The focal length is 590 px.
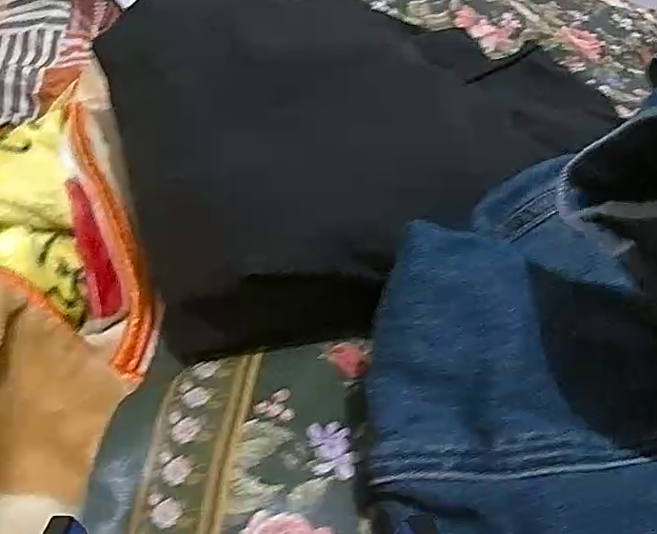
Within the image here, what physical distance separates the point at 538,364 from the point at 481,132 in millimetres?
133

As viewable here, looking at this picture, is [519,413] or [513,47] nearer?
[519,413]

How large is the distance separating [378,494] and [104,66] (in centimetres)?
27.3

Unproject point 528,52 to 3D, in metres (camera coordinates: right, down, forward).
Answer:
(0.146, -0.158, 0.386)

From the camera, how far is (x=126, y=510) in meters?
0.202

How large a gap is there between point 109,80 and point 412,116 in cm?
16.5

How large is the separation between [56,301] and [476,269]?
194mm

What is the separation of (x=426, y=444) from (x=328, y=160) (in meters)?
0.130

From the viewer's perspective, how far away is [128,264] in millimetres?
289

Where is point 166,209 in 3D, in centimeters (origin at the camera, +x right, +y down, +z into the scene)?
(-7.2, -2.7, 25.7)

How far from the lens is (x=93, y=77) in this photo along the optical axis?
0.428m

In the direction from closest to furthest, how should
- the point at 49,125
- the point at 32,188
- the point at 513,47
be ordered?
the point at 32,188 → the point at 49,125 → the point at 513,47

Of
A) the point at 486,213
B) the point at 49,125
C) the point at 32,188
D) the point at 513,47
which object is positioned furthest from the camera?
the point at 513,47

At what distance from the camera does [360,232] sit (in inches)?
9.50

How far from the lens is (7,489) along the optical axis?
0.595 feet

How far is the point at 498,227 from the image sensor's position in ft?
0.764

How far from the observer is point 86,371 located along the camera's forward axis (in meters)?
0.243

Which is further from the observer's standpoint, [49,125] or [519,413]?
[49,125]

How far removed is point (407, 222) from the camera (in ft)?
0.799

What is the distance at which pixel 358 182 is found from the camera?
9.92 inches

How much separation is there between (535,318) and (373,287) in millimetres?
74

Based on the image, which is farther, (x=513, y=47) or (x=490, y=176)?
(x=513, y=47)

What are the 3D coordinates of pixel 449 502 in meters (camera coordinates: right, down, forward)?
(0.041, 0.073, 0.174)
